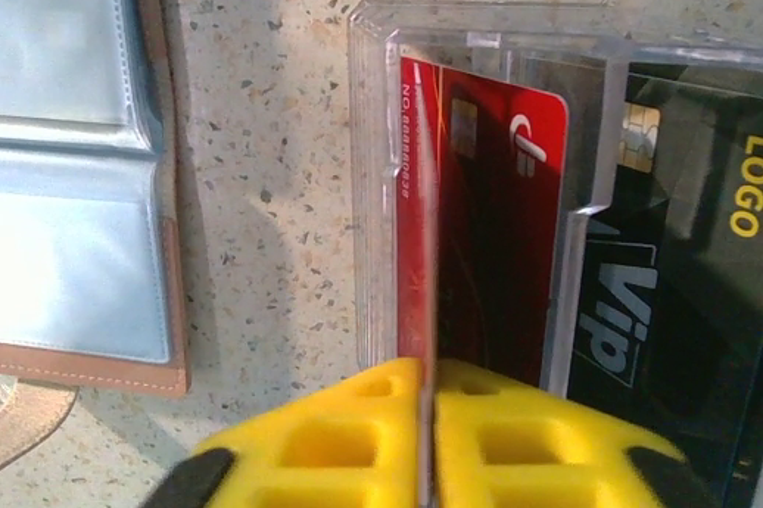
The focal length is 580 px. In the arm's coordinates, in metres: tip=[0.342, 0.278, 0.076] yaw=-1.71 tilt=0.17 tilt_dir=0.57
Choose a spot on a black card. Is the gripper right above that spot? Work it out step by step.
Black card: at (710, 284)
Where the gripper would land: (441, 285)
Error right in the image ≈ 0.044 m
Error up in the image ≈ 0.016 m
Image right, in the arm's axes = (cos(yaw), sin(yaw)) = (cos(-1.71), sin(-1.71)) = (-0.139, -0.990)
Image up, in the arm's axes = (-sin(yaw), cos(yaw)) = (0.990, -0.139)
Move = error right * image right + error up * image up = 0.044 * (-0.139, -0.990) + 0.016 * (0.990, -0.139) = (0.010, -0.046) m
Goal = tip + move = (0.342, 0.278) + (0.010, -0.046) = (0.352, 0.232) m
Distance to move = sqrt(0.010^2 + (-0.046)^2) = 0.047 m
Lined up (within 0.02 m)? 0.047 >= 0.02, so no
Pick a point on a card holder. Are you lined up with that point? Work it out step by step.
Card holder: at (47, 109)
Where the gripper would land: (441, 285)
Error right in the image ≈ -0.100 m
Error up in the image ≈ 0.032 m
Image right, in the arm's axes = (cos(yaw), sin(yaw)) = (cos(-1.71), sin(-1.71)) = (-0.139, -0.990)
Image up, in the arm's axes = (-sin(yaw), cos(yaw)) = (0.990, -0.139)
Move = error right * image right + error up * image up = -0.100 * (-0.139, -0.990) + 0.032 * (0.990, -0.139) = (0.046, 0.095) m
Goal = tip + move = (0.342, 0.278) + (0.046, 0.095) = (0.388, 0.373) m
Distance to move = sqrt(0.046^2 + 0.095^2) = 0.106 m
Lined up (within 0.02 m)? 0.106 >= 0.02, so no
